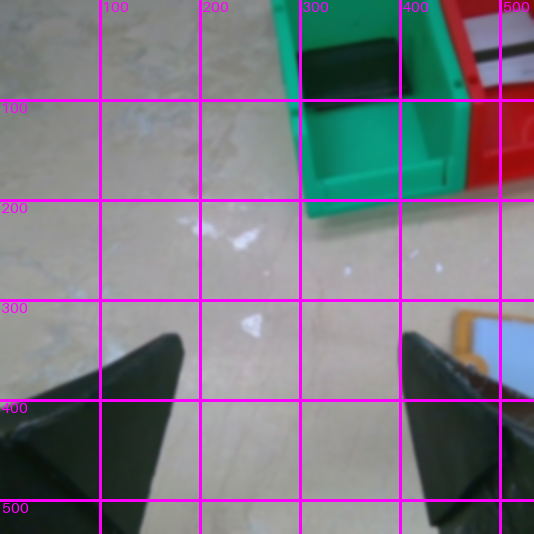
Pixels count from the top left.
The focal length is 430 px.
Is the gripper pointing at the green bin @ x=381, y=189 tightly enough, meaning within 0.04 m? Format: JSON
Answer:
{"estimate": false}
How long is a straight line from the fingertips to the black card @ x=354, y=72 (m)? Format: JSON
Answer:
{"estimate_m": 0.311}
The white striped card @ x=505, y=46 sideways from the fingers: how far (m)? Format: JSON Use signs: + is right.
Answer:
{"right_m": 0.179}
